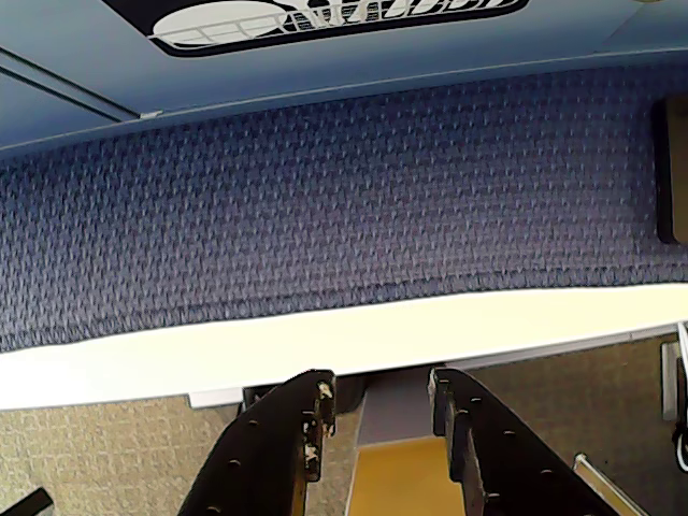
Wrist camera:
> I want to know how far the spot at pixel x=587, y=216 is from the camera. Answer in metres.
Approximately 0.355 m
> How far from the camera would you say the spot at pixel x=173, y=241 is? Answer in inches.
Approximately 14.2 in
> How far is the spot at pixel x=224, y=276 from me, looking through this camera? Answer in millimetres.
Approximately 362 mm
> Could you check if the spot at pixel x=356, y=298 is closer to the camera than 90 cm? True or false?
True
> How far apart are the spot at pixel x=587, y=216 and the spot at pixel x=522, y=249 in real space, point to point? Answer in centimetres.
Approximately 3.7 cm
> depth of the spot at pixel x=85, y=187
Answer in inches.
Approximately 14.2 in
